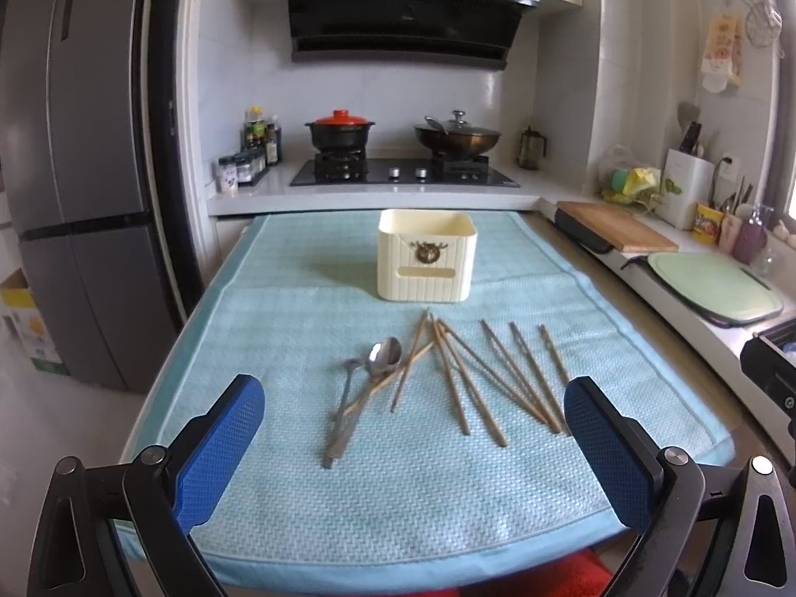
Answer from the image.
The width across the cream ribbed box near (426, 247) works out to 15.7 cm.
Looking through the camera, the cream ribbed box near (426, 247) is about 56.9 cm away.
